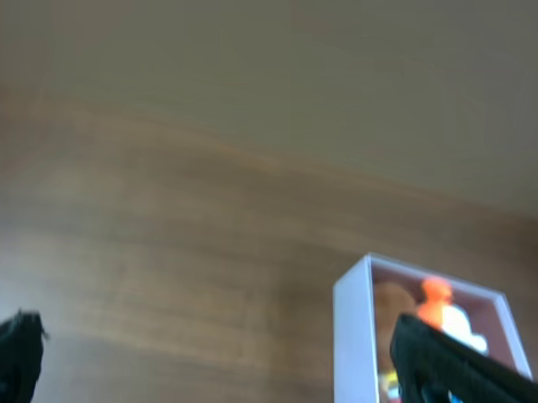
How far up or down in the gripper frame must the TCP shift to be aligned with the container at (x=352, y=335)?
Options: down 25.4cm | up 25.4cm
down 25.4cm
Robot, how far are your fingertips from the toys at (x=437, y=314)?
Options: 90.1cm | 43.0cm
43.0cm
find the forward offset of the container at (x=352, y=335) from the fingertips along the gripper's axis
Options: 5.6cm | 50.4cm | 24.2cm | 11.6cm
24.2cm
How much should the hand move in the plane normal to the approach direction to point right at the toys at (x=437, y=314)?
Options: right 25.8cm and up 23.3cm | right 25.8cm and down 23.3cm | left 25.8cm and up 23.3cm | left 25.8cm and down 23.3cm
right 25.8cm and down 23.3cm
